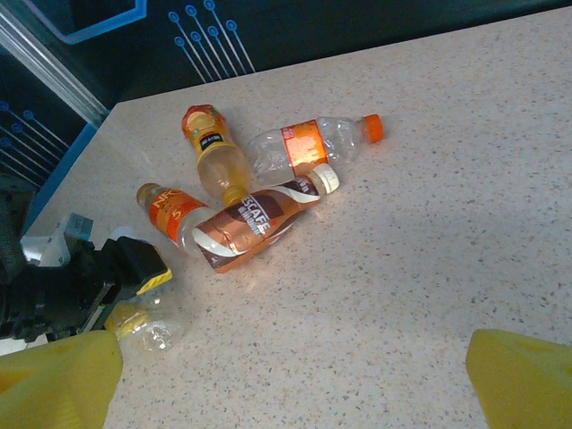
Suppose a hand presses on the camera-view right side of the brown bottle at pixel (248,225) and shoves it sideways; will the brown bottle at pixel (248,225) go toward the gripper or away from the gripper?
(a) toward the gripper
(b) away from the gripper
b
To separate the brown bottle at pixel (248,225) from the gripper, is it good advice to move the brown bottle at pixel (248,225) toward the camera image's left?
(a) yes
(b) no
a
